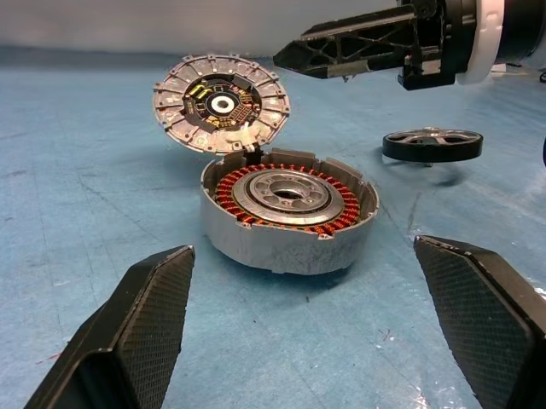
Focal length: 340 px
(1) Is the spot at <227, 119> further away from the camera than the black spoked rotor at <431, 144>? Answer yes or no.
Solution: No.
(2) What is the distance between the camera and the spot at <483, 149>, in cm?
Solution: 36.2 cm.
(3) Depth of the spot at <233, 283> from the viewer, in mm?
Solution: 163 mm.
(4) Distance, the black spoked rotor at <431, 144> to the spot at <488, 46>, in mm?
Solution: 104 mm.
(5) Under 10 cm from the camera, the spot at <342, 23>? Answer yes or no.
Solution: No.
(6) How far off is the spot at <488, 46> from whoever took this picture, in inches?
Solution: 6.9 in.
